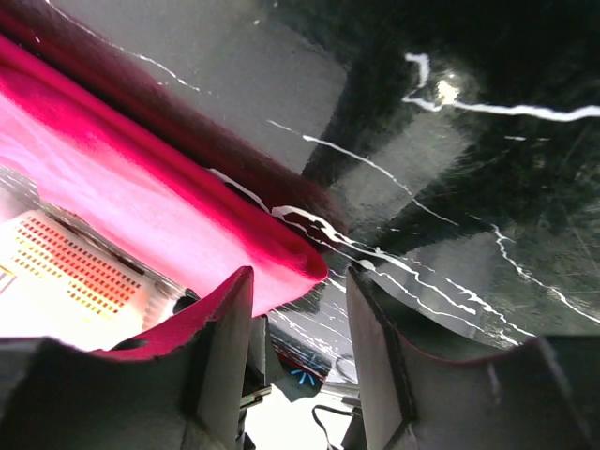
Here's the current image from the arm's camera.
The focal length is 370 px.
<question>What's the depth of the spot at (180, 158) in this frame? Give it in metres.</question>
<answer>0.132 m</answer>
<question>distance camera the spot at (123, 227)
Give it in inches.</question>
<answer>9.4 in</answer>
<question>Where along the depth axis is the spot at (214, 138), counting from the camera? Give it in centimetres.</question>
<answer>11.8 cm</answer>
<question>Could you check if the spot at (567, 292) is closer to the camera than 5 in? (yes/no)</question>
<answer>Yes</answer>
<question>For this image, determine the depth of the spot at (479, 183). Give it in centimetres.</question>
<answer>7.6 cm</answer>
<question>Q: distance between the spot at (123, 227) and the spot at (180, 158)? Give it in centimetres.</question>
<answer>13.1 cm</answer>
